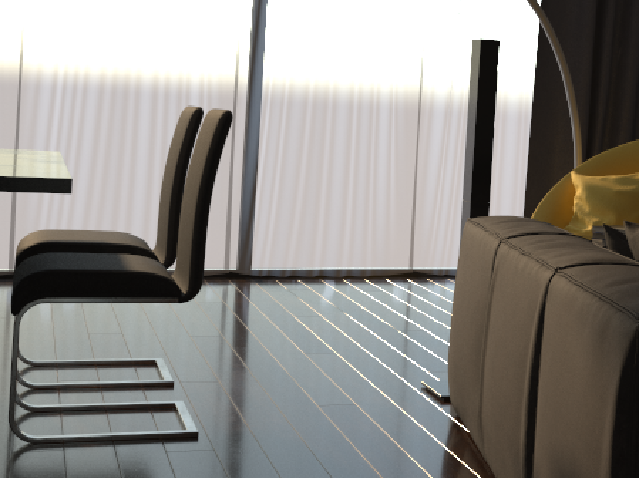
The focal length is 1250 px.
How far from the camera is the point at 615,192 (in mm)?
5967

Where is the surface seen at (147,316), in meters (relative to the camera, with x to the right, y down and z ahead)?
(-0.75, 0.34, 6.00)

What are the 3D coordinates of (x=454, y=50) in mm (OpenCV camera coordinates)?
(794, -1130, 7507)

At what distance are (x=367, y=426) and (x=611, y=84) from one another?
13.8 ft

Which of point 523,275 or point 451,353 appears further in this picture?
point 451,353

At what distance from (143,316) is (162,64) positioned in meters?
1.69

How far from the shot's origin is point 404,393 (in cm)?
452

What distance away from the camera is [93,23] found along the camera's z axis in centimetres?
699

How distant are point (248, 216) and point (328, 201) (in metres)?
0.48

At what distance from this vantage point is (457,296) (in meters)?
3.99

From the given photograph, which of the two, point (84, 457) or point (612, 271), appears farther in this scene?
point (84, 457)

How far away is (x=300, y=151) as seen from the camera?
733 centimetres

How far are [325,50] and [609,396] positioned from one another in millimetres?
5347

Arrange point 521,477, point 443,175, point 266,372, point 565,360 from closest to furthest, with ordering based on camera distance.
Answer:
point 565,360 < point 521,477 < point 266,372 < point 443,175

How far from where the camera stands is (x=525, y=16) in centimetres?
763

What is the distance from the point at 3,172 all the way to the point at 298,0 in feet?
12.9

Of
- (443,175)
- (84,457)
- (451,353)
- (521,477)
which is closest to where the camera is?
(521,477)

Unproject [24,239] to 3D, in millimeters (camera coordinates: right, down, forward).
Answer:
(-999, -8, 4715)

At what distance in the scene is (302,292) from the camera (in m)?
6.91

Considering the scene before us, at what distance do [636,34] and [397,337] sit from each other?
2992 mm

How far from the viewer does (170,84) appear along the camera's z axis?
7.14 meters

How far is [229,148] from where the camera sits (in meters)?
7.24

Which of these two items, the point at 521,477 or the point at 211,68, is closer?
the point at 521,477
